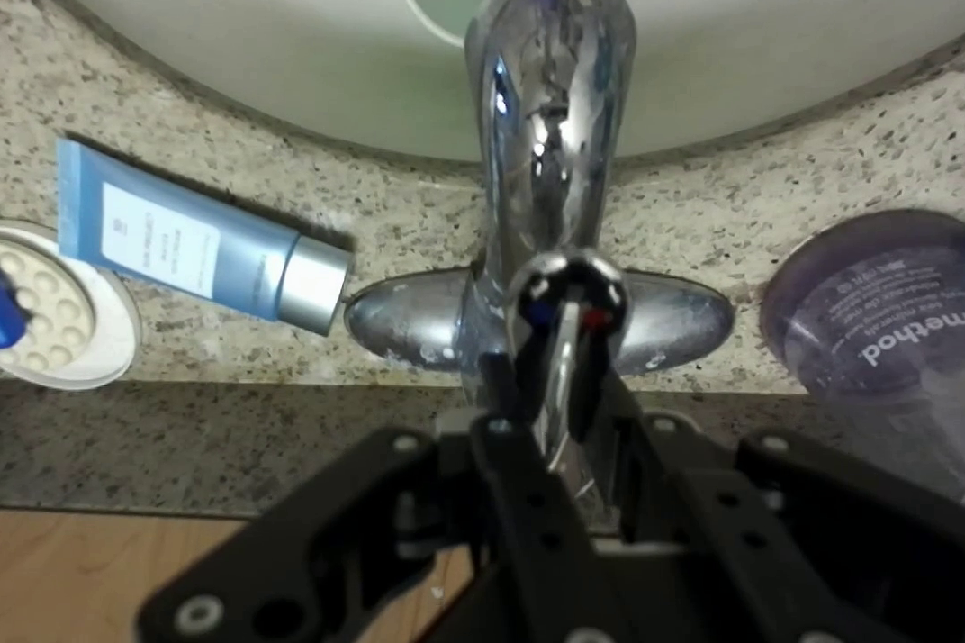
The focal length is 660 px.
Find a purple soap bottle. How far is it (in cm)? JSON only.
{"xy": [875, 306], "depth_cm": 21.9}
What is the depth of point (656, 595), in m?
0.087
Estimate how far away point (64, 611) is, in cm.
23.0
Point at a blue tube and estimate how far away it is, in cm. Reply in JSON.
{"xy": [181, 235], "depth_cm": 25.4}
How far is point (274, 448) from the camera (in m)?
0.286
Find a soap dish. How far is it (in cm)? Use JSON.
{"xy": [57, 311], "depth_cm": 29.1}
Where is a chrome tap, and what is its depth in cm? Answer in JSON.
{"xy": [551, 152], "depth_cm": 16.2}
